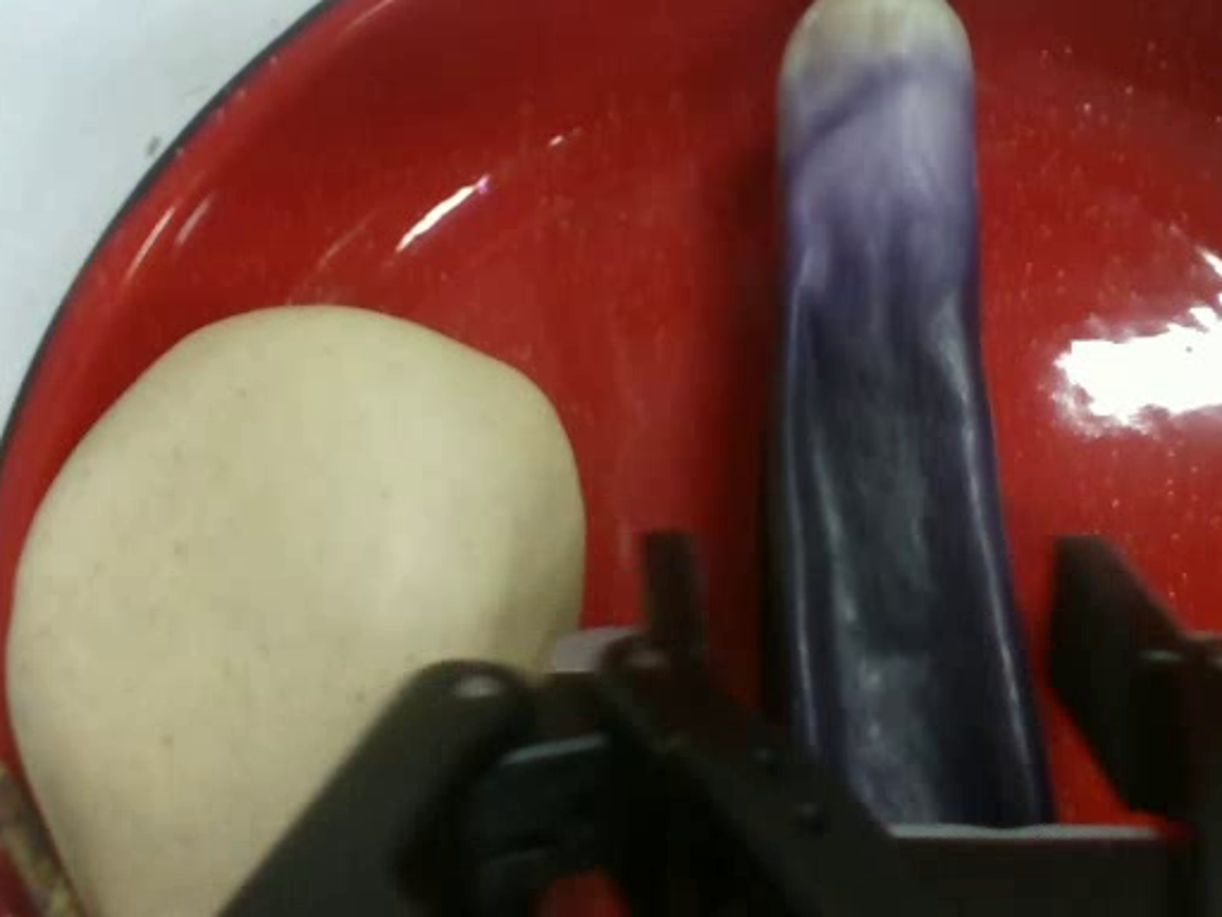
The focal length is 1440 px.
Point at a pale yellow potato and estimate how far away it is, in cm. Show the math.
Pixel: (323, 505)
Edge pixels: (25, 758), (523, 379)
Apparent size = √((523 - 25)² + (758 - 379)²) = 626 px
True size ≈ 8.4 cm
Depth = focal length × true size / apparent size = 1440 × 8.4 / 626 = 19.3 cm
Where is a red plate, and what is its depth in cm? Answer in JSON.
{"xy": [502, 146], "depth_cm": 25.0}
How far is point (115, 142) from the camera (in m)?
0.265
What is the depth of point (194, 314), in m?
0.227
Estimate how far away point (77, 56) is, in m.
0.271
